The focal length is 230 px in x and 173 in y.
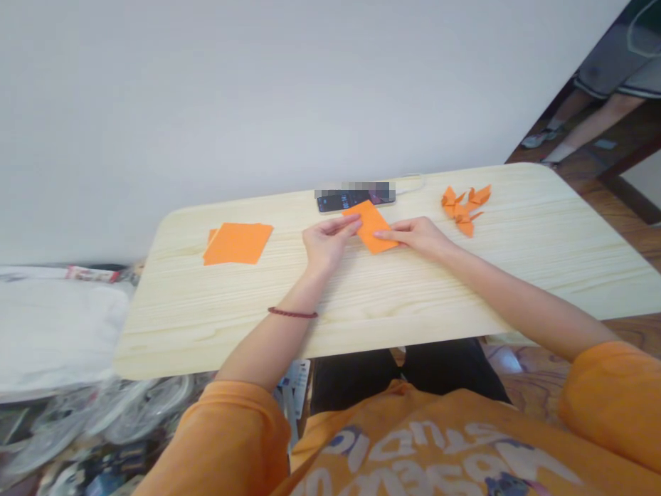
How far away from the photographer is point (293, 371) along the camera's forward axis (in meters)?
0.920

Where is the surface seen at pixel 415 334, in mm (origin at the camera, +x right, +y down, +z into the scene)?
(113, 153, 286)

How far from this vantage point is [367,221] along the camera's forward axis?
33.9 cm

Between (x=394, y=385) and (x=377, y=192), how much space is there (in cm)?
46.5

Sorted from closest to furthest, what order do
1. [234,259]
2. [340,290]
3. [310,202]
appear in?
[340,290] < [234,259] < [310,202]

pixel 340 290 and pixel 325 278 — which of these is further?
pixel 340 290

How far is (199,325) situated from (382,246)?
31.4 centimetres

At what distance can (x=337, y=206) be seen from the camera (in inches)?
17.18

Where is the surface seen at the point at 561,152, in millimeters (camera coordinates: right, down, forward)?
(1232, -683, 1095)

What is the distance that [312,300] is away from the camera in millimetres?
304

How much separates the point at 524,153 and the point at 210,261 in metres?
1.980

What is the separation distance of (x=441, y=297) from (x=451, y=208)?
0.687 feet

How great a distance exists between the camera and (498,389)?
36.3cm

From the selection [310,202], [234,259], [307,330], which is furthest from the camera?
[310,202]

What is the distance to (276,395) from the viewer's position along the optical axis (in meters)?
0.749

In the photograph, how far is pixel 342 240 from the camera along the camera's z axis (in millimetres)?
322

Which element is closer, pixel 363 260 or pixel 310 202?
pixel 363 260

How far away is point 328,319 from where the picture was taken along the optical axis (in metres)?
0.320

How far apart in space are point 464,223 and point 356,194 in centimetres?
20.7

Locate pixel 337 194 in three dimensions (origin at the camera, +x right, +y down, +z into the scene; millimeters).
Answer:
(14, -137, 440)

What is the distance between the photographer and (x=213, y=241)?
1.462 ft

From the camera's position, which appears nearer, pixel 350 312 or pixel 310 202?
pixel 350 312

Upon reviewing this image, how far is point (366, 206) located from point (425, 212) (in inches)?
5.51
